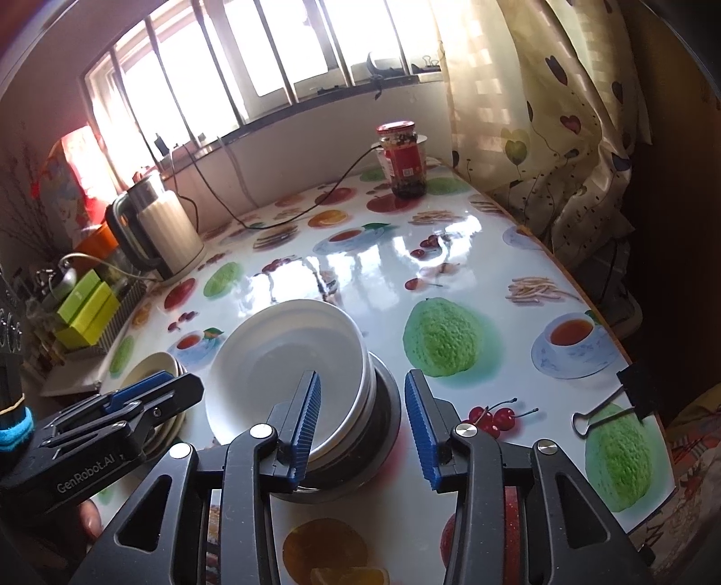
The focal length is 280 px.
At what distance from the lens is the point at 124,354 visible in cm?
37.8

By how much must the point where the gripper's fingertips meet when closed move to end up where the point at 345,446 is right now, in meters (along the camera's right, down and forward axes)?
(-0.009, 0.039, 0.005)

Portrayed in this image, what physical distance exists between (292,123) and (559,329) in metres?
0.660

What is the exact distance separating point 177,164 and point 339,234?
1.775 ft

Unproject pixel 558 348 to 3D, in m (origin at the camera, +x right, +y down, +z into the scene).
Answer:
(0.174, 0.038, 0.195)

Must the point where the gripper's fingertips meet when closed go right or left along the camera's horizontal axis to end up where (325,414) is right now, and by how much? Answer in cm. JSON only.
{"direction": "left", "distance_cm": 2.0}

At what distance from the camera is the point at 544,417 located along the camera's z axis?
0.534 ft

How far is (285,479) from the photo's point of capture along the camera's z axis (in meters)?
0.063

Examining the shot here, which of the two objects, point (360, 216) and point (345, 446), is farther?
point (360, 216)

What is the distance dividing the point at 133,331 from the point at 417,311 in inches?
21.44

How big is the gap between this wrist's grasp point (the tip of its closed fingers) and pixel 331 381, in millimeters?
33

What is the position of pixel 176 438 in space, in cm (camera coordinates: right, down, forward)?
(-20.5, 14.8, 23.3)

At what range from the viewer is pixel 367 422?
0.149 metres

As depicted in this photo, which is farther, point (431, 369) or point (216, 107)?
point (216, 107)

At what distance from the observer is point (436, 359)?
23.0 centimetres

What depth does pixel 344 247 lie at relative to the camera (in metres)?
0.398

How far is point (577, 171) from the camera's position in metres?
0.383

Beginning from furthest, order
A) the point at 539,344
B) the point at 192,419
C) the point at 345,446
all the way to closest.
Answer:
the point at 192,419 > the point at 539,344 > the point at 345,446

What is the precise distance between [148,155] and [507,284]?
894mm

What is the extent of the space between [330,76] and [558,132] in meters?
0.545

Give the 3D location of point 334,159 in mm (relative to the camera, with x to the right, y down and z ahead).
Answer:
(-63, -360, 611)

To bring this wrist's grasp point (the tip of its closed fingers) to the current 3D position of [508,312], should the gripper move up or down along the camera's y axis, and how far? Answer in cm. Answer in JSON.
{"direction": "up", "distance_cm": 2.9}

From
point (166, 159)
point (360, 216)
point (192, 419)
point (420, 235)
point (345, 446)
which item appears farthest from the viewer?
point (166, 159)

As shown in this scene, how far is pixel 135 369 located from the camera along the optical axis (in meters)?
0.287

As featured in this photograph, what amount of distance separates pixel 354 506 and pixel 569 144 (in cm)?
67.0

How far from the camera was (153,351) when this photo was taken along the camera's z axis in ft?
1.171

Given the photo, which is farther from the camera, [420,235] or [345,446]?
[420,235]
